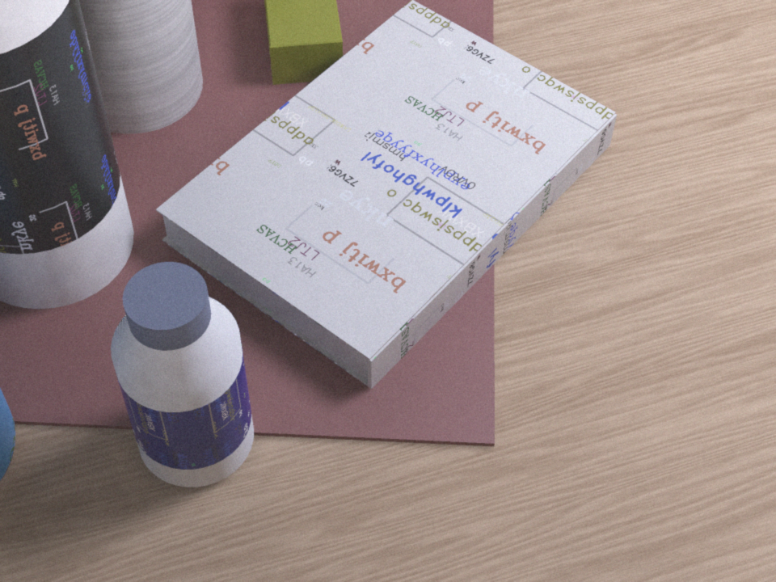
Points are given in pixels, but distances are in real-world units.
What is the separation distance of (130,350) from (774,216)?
1.055 feet

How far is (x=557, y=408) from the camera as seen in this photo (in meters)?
0.542

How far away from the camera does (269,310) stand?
56.7 centimetres

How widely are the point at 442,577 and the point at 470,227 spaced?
0.159 meters

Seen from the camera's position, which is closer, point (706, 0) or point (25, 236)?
point (25, 236)

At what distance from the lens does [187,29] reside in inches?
23.92

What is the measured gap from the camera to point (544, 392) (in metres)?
0.547

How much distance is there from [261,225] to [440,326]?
92mm

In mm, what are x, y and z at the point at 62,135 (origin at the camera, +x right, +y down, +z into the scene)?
(-127, -61, 495)

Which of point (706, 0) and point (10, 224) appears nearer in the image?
point (10, 224)

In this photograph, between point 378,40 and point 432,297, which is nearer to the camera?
point 432,297

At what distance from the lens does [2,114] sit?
1.543 ft

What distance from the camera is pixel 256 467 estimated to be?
524 millimetres

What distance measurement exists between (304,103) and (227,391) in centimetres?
19.1

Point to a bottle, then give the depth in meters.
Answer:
[183,377], 0.457 meters

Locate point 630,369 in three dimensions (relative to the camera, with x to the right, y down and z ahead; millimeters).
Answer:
(106, 35, 555)

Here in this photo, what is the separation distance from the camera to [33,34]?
45.3 centimetres

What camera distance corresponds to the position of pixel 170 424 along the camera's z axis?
0.475 metres
